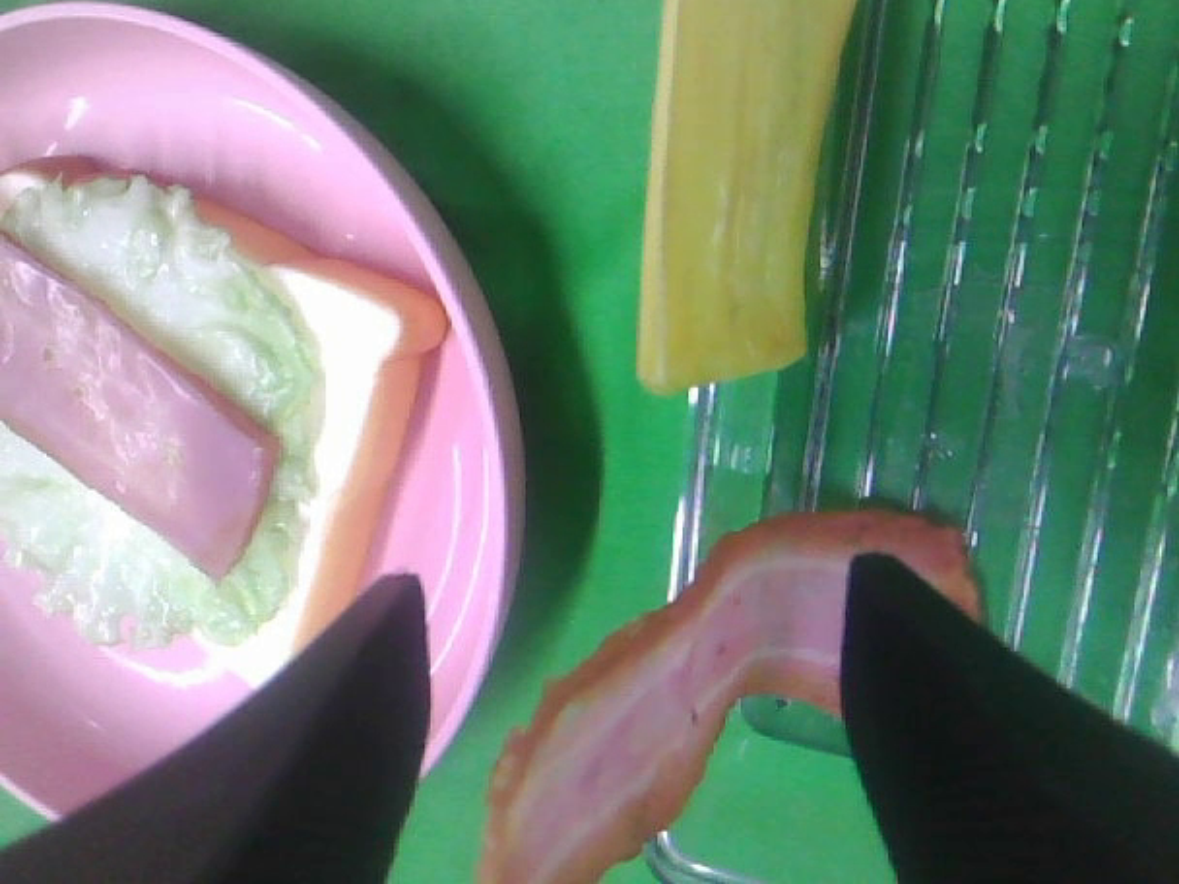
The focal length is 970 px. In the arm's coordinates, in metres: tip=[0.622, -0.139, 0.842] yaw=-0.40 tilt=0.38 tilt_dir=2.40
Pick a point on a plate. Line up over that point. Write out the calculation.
Plate: pixel (144, 90)
Where the gripper would land: (771, 429)
Gap right in the image ≈ -0.156 m
Gap up in the image ≈ 0.071 m
Image right, in the arm's axes = (cos(yaw), sin(yaw)) = (cos(-0.40), sin(-0.40)) = (0.921, -0.389)
Image up, in the arm's axes = (-sin(yaw), cos(yaw)) = (0.389, 0.921)
Move = gap right × image right + gap up × image up = -0.156 × (0.921, -0.389) + 0.071 × (0.389, 0.921) = (-0.116, 0.126) m
New position = tip + move = (0.622, -0.139) + (-0.116, 0.126) = (0.506, -0.013) m
Length of the move = √((-0.116)² + 0.126²) = 0.171 m
Lined up already (within 0.02 m)? 0.171 ≥ 0.02, so no
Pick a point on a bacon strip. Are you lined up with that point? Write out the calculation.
Bacon strip: pixel (97, 398)
Where the gripper would land: (771, 429)
Gap right in the image ≈ -0.154 m
Gap up in the image ≈ 0.000 m
Image right, in the arm's axes = (cos(yaw), sin(yaw)) = (cos(-0.40), sin(-0.40)) = (0.921, -0.389)
Image up, in the arm's axes = (-sin(yaw), cos(yaw)) = (0.389, 0.921)
Move = gap right × image right + gap up × image up = -0.154 × (0.921, -0.389) + 0.000 × (0.389, 0.921) = (-0.142, 0.060) m
New position = tip + move = (0.622, -0.139) + (-0.142, 0.060) = (0.480, -0.079) m
Length of the move = √((-0.142)² + 0.060²) = 0.154 m
Lined up (within 0.02 m)? 0.154 ≥ 0.02, so no
